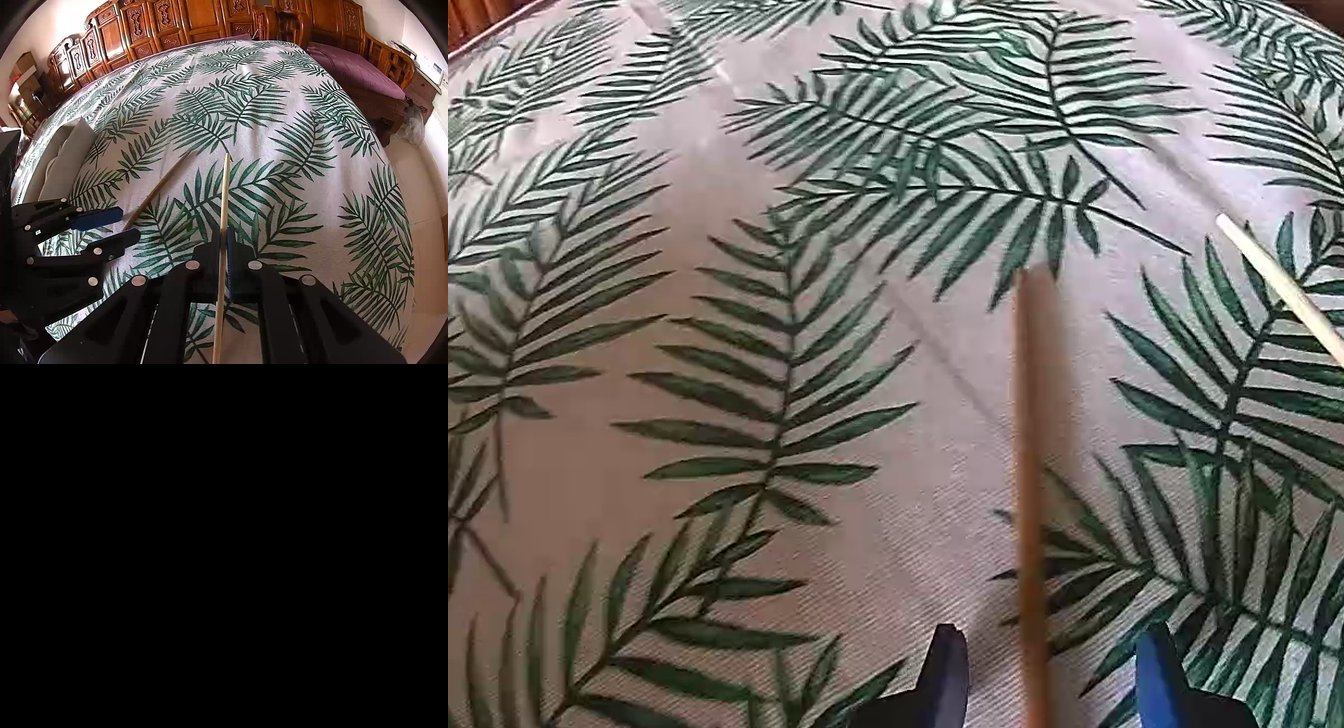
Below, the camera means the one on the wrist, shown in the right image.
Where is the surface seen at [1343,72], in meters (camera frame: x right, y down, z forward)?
(0.203, -0.155, 0.251)

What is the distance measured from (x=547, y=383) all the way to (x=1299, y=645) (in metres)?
0.21

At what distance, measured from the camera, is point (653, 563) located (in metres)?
0.14

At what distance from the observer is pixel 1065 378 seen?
0.16 metres

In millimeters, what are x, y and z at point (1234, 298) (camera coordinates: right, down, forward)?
(92, -21, 169)

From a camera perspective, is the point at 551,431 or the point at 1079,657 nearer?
the point at 1079,657

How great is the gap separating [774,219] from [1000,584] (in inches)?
5.31

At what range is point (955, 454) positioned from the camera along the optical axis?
0.492 ft

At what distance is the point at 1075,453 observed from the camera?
146 mm

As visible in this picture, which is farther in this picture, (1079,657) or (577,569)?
(577,569)

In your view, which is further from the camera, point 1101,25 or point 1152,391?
point 1101,25

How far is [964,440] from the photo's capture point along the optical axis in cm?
15.2

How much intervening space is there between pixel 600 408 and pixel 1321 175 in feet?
0.80

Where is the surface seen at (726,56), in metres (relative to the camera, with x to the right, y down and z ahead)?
(-0.088, -0.149, 0.293)

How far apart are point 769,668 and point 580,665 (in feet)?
0.16

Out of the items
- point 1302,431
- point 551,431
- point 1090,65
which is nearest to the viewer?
point 1302,431

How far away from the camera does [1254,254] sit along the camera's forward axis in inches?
6.92

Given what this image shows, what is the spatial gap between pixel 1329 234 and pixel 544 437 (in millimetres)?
242

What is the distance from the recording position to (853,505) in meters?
0.15

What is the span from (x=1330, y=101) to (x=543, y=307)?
12.45 inches

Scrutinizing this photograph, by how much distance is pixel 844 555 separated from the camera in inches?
5.48

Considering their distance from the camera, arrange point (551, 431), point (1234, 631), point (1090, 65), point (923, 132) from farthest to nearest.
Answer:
point (1090, 65)
point (923, 132)
point (551, 431)
point (1234, 631)

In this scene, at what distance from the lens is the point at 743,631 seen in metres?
0.13
